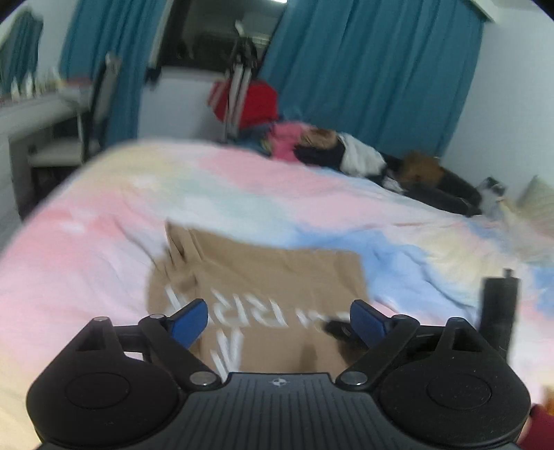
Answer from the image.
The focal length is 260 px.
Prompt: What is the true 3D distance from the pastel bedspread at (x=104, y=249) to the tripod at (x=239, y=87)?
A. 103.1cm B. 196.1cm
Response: A.

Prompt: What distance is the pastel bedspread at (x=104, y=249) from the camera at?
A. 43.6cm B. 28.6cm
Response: B.

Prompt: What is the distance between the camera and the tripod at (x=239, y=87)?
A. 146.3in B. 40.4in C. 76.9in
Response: B.

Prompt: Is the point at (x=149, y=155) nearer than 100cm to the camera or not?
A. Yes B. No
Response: A.

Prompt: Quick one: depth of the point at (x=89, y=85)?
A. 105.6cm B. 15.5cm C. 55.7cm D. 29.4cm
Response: A.

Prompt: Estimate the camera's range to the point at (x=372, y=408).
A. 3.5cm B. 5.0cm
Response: B.

